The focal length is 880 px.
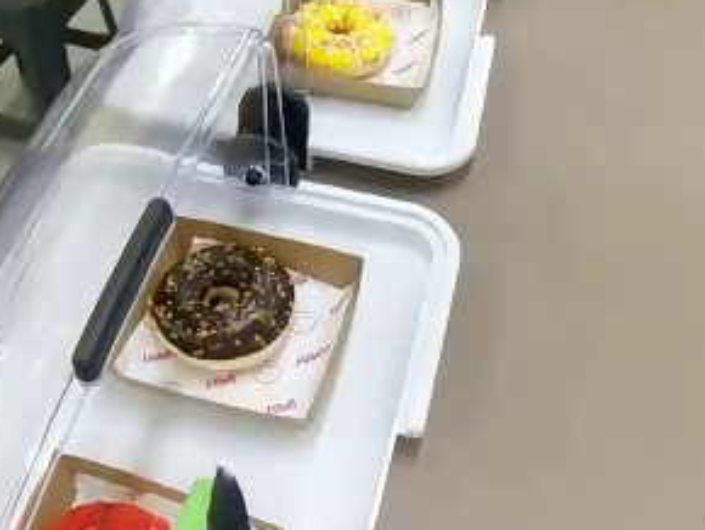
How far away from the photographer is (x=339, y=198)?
2.083 feet

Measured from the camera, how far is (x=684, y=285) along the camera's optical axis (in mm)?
634

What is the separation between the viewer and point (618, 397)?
0.575 m

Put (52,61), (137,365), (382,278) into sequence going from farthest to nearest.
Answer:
(52,61), (382,278), (137,365)

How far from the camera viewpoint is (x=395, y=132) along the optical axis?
708 millimetres

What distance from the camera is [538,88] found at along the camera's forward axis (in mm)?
760

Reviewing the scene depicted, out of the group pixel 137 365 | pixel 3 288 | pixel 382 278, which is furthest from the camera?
pixel 382 278

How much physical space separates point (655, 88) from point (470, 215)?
0.250 meters

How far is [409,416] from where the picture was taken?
533 mm

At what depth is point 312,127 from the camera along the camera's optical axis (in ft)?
2.313

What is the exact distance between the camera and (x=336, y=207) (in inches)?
24.94

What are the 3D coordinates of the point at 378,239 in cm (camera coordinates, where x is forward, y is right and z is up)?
(63.1, 1.8, 1.8)

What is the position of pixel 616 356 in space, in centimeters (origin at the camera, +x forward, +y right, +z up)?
(59.5, 18.3, -6.5)

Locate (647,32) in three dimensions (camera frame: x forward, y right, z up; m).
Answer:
(0.821, 0.293, 0.230)

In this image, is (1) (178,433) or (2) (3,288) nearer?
(2) (3,288)

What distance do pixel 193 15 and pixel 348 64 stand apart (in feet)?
0.622

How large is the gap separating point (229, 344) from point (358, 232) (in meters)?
0.139

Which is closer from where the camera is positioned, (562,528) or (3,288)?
(3,288)

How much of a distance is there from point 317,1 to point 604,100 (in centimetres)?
27.4

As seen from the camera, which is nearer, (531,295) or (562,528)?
(562,528)

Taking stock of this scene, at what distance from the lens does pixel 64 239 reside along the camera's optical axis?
1.412 feet

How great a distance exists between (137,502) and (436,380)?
210 mm

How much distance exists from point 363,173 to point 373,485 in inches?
10.28
